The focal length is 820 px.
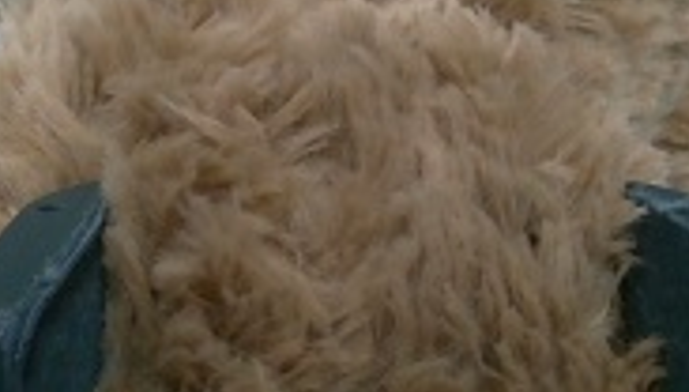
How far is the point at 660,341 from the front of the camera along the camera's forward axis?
90 millimetres

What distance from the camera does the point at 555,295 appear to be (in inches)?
3.62

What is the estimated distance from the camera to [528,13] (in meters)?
0.12

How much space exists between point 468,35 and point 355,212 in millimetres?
27

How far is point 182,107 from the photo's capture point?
0.317ft

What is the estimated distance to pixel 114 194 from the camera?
0.09m

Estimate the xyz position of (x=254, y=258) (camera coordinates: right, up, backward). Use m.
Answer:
(-0.010, -0.007, -0.090)

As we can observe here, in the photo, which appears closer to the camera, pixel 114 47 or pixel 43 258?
pixel 43 258

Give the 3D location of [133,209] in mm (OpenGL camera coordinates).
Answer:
(-24, -1, -92)

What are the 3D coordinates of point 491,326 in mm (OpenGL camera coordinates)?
(16, -14, -90)

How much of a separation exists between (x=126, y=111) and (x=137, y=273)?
0.02m

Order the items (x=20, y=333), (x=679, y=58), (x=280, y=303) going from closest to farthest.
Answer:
(x=20, y=333), (x=280, y=303), (x=679, y=58)

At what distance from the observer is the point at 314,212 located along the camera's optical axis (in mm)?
93

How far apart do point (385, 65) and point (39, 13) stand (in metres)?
0.05

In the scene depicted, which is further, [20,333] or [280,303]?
[280,303]

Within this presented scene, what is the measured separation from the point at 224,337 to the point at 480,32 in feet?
0.16

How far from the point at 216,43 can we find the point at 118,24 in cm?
1.5

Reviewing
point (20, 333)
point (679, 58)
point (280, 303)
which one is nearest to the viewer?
point (20, 333)

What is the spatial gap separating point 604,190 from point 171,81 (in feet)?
0.17

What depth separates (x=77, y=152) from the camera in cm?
9.7

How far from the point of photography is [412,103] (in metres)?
0.10

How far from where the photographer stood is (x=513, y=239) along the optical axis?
0.09m

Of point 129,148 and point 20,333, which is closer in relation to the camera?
point 20,333
